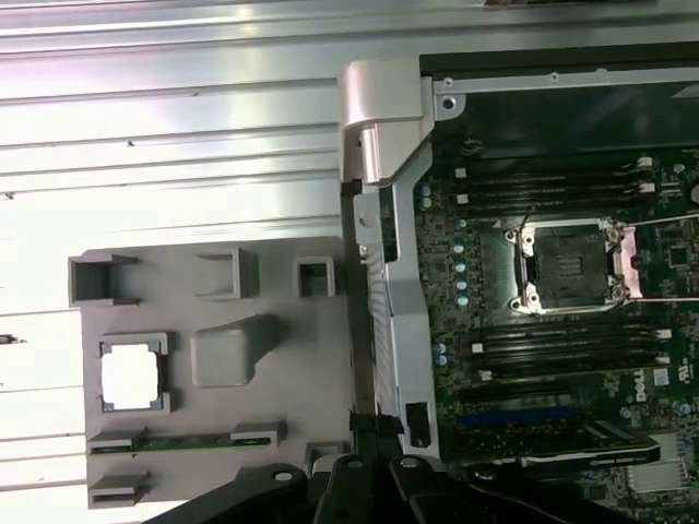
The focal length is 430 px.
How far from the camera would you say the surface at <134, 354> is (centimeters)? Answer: 33.6 cm
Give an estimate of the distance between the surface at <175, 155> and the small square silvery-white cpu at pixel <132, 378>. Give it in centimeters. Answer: 18.5 cm
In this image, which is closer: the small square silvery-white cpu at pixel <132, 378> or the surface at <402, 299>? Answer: The surface at <402, 299>
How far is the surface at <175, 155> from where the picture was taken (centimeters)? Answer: 36.4 cm
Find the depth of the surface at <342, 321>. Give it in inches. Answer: 14.0 in
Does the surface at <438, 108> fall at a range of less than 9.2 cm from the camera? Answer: Nope
